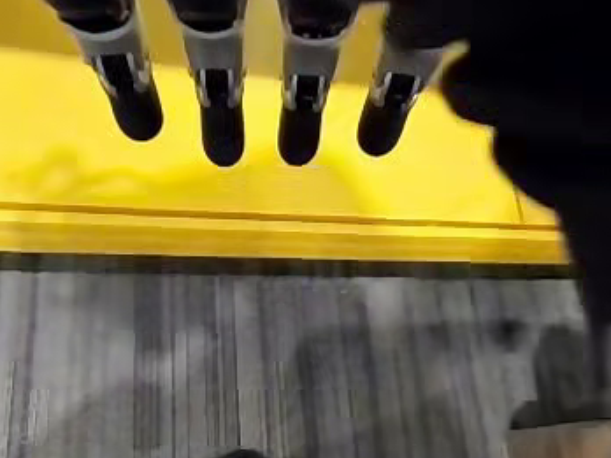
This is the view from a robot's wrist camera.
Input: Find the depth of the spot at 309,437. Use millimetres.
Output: 552
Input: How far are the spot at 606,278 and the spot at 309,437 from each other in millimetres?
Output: 468
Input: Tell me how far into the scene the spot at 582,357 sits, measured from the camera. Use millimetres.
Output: 665
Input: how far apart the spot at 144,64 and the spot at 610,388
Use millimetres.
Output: 164
